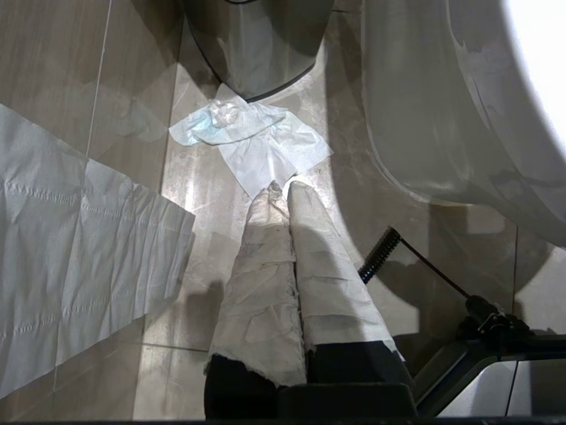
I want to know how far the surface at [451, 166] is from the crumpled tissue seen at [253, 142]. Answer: 33 cm
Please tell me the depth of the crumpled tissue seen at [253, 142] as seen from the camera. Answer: 70 cm
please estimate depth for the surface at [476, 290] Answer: 71 cm
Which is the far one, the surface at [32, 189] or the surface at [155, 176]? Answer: the surface at [155, 176]
